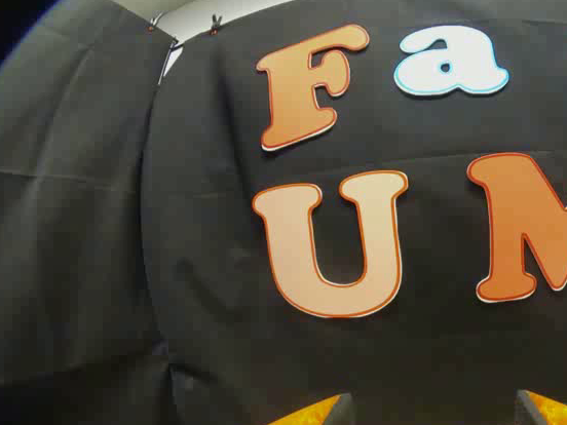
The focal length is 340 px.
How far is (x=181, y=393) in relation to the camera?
67.1cm

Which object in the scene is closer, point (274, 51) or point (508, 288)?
point (508, 288)

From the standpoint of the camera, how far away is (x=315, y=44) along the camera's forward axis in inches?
31.08

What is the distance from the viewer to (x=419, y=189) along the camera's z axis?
0.597 m

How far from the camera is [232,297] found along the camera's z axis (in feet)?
2.421

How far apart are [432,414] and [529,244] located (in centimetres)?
46.4

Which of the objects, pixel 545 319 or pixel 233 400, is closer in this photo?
pixel 545 319

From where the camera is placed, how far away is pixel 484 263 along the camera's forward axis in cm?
52.1

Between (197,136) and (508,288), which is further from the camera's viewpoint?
(197,136)

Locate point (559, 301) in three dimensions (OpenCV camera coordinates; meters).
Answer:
(0.516, 0.190, 0.442)

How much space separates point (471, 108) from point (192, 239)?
2.309 ft

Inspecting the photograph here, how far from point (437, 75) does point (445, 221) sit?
378 millimetres

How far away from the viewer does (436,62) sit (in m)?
0.628

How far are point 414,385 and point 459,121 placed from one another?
63.7 cm

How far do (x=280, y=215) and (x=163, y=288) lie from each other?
35.0 cm

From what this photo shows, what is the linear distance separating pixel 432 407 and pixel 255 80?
1009mm

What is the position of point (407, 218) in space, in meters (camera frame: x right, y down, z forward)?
(0.237, 0.011, 0.601)

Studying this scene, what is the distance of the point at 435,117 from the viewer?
1.992ft

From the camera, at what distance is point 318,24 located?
81.1 cm

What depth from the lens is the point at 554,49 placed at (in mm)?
505

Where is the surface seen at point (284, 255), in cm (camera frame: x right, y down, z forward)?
(0.0, 10.2, 70.8)
